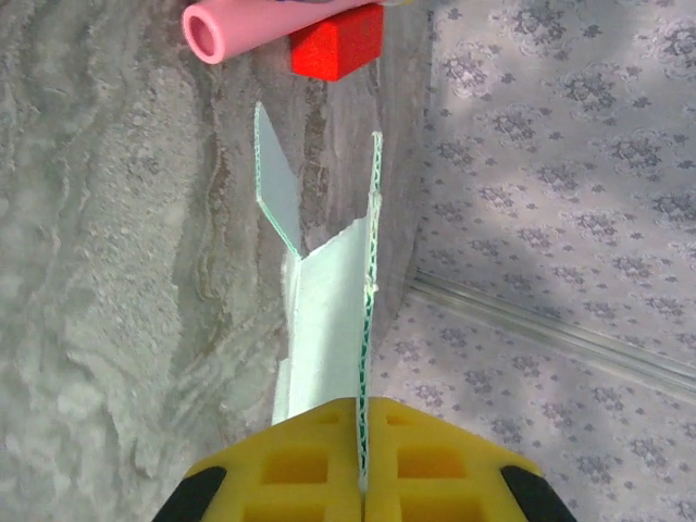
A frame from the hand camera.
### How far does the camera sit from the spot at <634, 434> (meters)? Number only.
0.647

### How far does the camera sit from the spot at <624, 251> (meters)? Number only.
0.559

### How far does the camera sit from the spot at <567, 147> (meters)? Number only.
0.482

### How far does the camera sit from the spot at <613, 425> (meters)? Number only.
0.657

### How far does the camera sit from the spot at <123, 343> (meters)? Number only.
0.200

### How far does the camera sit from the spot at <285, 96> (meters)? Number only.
0.248

